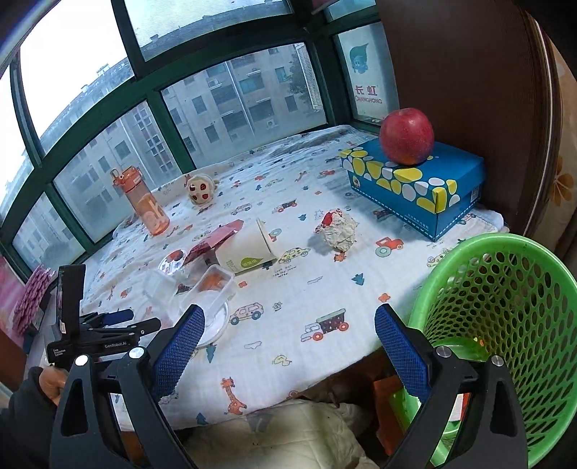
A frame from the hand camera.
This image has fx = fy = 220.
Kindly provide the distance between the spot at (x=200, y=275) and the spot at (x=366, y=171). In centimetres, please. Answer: That's roughly 32.4 cm.
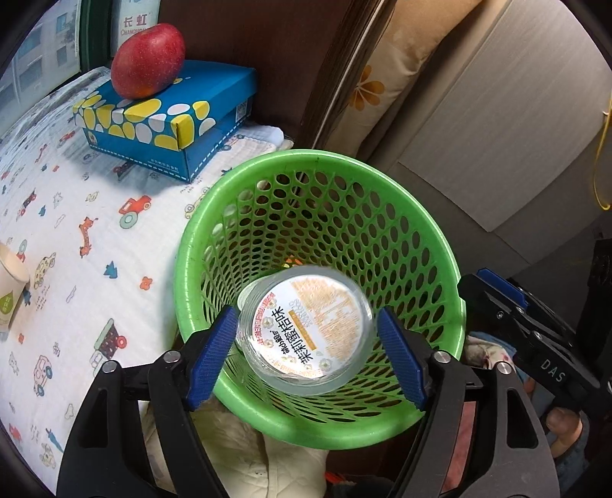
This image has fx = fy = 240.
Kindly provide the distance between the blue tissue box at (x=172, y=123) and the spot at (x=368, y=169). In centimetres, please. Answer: That's roughly 20.7 cm.
